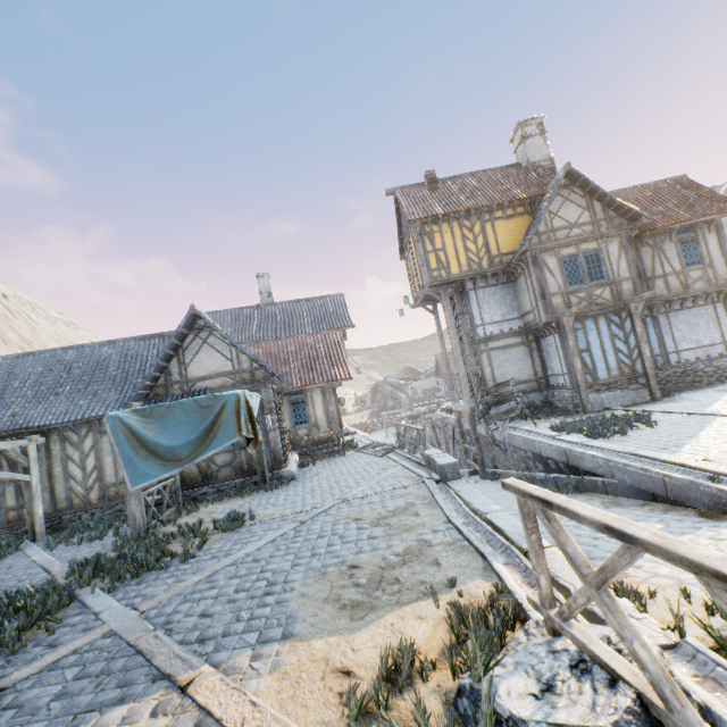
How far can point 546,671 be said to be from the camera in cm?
250

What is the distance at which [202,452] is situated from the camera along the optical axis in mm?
8891

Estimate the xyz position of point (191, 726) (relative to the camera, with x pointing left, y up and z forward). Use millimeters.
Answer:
(1400, -2952, 2957)

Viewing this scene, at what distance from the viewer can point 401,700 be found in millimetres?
2818

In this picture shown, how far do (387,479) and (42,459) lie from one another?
11372 mm

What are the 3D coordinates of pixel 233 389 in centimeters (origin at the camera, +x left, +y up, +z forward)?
(461, -91, 1289)

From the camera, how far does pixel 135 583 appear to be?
615 centimetres

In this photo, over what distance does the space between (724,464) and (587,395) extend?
8.42 meters

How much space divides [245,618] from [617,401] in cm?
1564

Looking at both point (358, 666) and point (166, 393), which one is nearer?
point (358, 666)

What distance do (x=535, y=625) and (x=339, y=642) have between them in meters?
1.88

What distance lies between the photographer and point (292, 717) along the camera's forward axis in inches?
112

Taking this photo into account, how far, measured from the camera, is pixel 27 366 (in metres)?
13.6

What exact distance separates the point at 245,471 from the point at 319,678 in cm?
996

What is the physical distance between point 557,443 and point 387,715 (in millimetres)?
9253

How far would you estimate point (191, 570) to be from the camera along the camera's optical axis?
20.4 feet

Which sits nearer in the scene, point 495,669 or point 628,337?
point 495,669

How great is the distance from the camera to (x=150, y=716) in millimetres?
3150

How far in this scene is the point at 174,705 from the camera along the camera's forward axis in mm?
3215

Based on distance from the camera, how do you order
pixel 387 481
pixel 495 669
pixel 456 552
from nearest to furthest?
pixel 495 669, pixel 456 552, pixel 387 481

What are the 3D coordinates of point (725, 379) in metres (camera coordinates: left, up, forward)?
(-15.55, -0.71, 15.62)

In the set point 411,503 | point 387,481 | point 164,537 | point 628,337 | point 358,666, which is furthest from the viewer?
point 628,337

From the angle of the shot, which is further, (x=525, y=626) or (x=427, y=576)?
(x=427, y=576)
